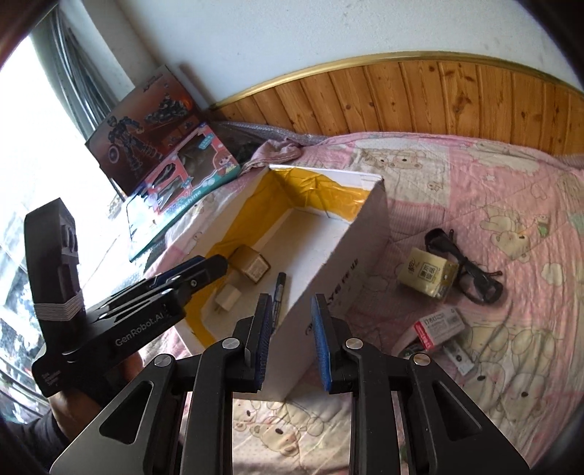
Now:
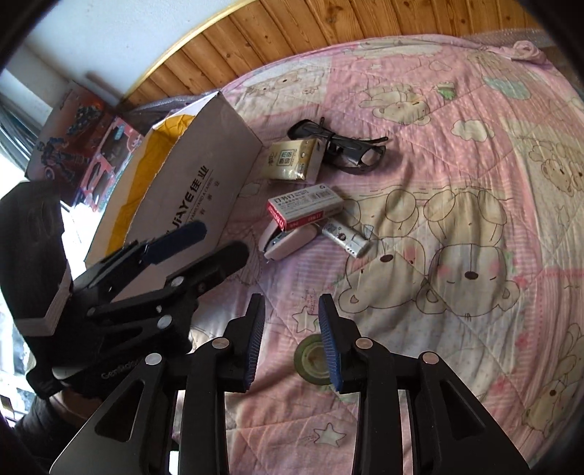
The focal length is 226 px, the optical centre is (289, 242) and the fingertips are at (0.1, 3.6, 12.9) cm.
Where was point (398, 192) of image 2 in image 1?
[500, 326]
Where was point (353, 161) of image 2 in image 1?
[478, 293]
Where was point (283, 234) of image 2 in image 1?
[419, 349]
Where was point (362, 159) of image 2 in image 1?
[486, 294]
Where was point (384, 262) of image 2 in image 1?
[478, 380]
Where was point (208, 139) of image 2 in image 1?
[366, 231]
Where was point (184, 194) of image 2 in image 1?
[335, 287]
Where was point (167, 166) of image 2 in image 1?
[333, 257]
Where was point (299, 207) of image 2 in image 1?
[441, 332]
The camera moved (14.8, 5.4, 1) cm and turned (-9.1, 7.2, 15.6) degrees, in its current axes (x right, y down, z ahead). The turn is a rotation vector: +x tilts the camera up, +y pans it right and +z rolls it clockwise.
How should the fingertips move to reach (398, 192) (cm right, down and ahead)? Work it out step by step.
In image 1: (500, 326)
Lens distortion: too large to triangulate
Depth ≈ 20.6 cm
Right of the camera ≈ 11.2 cm
Down from the camera ≈ -5.0 cm
Offset = (right, down, depth) − fingertips = (11.2, -5.0, 20.6) − (0.1, 3.6, 12.9) = (11.1, -8.6, 7.7) cm
If I closed now, would that point be between the fingertips? no
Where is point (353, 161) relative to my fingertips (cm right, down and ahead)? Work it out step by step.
In image 1: (478, 293)
Lens distortion: too large to triangulate
Depth ≈ 22.5 cm
Right of the camera ≈ 6.9 cm
Down from the camera ≈ -8.6 cm
Offset = (right, down, depth) − fingertips = (6.9, -8.6, 22.5) − (0.1, 3.6, 12.9) = (6.8, -12.2, 9.6) cm
If I closed now, would that point be between the fingertips? no
